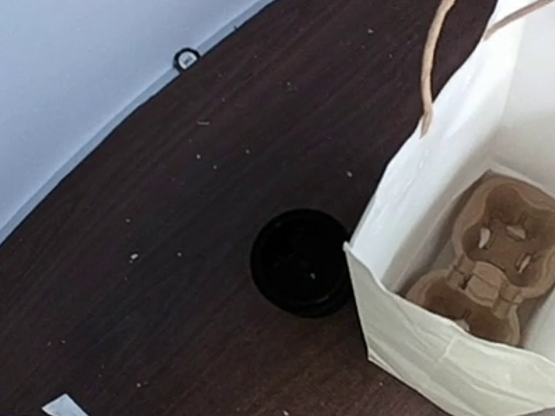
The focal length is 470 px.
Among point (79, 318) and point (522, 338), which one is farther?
point (79, 318)

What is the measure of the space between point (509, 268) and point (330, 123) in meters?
0.253

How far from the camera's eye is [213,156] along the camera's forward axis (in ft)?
1.790

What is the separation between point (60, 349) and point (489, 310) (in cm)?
44.2

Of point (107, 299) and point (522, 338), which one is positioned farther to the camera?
point (107, 299)

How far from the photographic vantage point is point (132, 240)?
0.516 meters

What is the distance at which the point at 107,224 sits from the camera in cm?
53.3

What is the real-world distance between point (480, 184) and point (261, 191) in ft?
0.748

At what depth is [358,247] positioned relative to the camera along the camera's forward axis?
0.184 metres

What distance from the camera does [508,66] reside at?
29.6cm

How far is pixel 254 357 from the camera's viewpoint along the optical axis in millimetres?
428

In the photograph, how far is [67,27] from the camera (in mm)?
500

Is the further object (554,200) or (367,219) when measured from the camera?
(554,200)

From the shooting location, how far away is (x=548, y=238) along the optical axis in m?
0.390

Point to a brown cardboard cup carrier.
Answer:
(494, 259)

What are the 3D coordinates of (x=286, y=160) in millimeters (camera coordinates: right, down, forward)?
(10, -53, 521)

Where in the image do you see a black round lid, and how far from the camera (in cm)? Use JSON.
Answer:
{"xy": [303, 262], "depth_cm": 41.1}

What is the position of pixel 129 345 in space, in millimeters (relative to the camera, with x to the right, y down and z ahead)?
(-154, 141, 459)

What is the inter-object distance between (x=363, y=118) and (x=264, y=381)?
30.7cm
